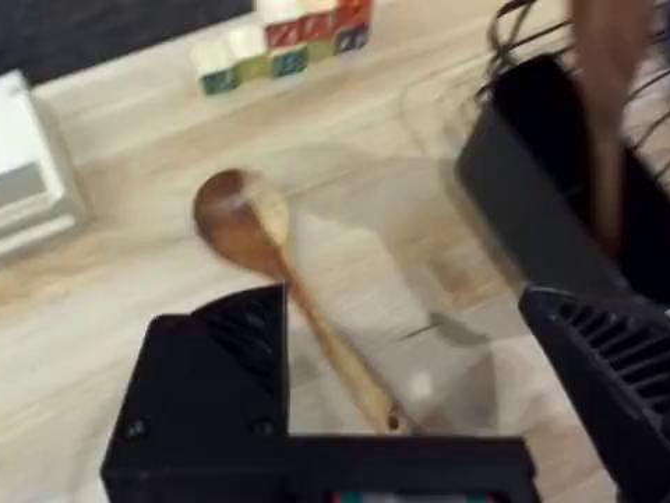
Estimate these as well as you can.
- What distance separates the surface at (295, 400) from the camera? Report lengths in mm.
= 360
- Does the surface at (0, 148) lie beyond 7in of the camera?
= yep
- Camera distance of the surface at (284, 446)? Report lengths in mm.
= 107
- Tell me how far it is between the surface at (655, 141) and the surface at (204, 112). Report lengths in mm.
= 391
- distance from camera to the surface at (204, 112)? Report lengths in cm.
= 42.7
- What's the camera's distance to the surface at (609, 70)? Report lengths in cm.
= 25.6
